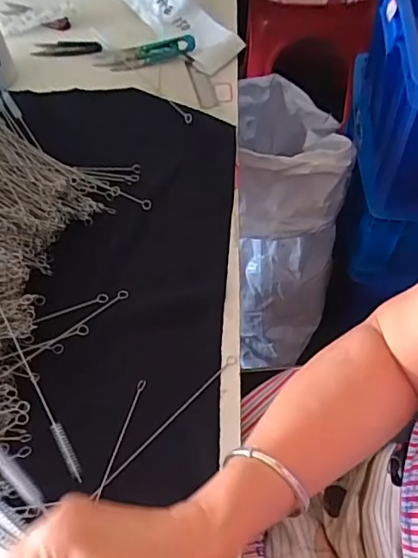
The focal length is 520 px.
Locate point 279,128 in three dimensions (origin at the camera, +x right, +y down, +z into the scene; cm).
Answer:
(14.5, -29.9, 109.6)

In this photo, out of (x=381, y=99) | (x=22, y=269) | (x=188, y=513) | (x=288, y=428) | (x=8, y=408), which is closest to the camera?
(x=188, y=513)

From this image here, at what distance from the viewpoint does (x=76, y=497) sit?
27.5 centimetres

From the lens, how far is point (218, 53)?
0.777 m

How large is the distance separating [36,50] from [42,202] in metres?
0.365

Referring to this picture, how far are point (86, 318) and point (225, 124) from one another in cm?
32.1

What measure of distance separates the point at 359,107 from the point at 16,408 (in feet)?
2.719

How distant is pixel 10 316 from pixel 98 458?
0.197 m

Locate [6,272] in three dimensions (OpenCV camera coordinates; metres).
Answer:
(-0.182, -0.003, 0.479)

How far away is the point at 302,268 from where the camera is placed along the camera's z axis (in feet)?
3.228

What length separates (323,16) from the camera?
4.341ft

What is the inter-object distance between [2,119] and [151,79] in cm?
20.2

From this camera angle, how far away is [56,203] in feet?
1.911

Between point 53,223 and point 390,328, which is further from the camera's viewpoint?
point 53,223

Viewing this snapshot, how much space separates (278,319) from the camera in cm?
106.2

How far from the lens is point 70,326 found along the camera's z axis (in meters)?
0.512

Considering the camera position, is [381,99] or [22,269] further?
[381,99]

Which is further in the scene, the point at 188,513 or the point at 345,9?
the point at 345,9

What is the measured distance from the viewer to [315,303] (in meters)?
1.089

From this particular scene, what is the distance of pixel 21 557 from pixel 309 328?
93.4cm

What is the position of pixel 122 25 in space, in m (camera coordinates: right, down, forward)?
(-0.137, -0.399, 0.891)

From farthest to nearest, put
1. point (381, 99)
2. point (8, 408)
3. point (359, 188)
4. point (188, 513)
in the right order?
point (359, 188) > point (381, 99) > point (8, 408) > point (188, 513)

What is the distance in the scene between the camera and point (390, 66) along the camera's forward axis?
796 millimetres
